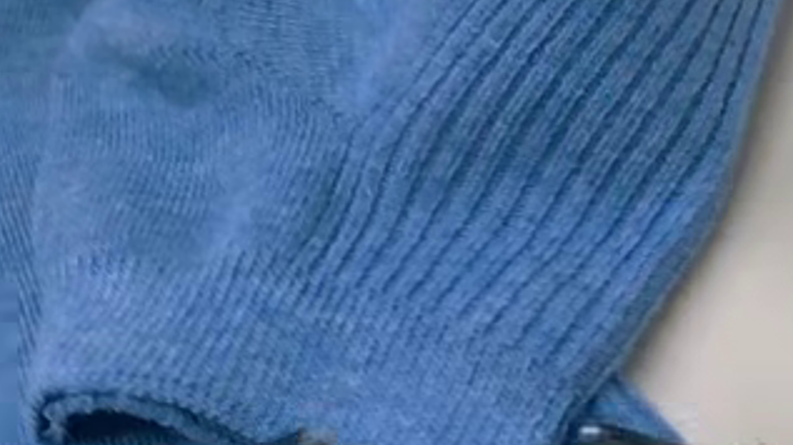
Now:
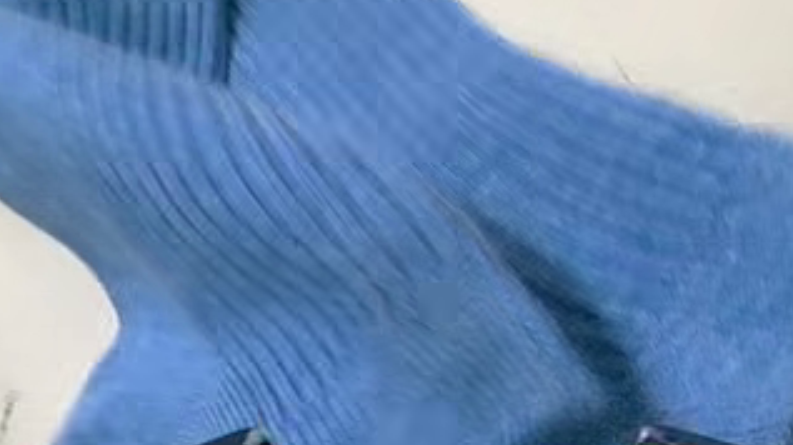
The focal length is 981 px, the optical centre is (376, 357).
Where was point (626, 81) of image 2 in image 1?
out of view
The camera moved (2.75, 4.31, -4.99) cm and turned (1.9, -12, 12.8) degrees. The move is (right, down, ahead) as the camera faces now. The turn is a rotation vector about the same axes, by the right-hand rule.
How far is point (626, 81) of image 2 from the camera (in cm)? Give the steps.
Match in image 1: out of view, so can't triangulate
Depth ≈ 13.3 cm
